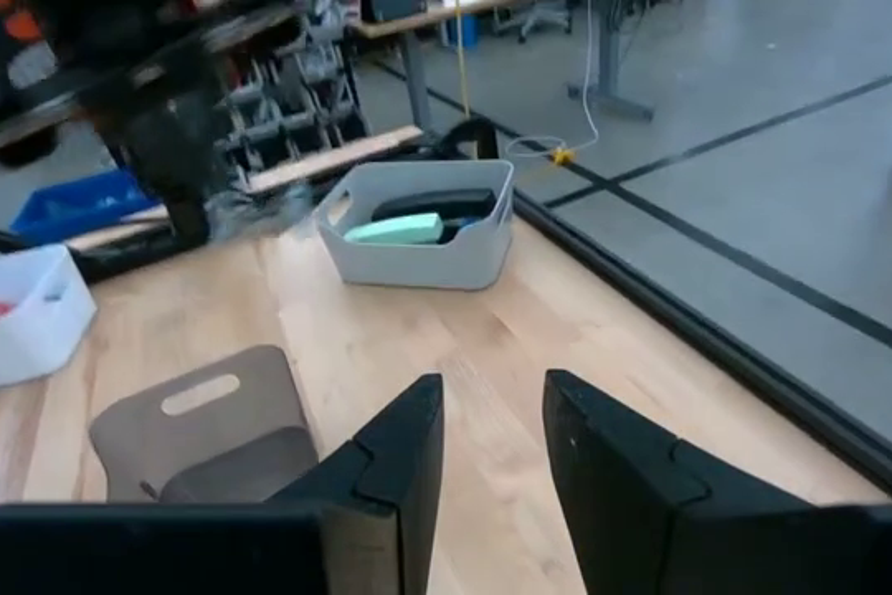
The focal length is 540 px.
[request] How far away from the fingertips is the white bin at [471, 248]? (Unit: metres) Just the number.
[reply] 0.410
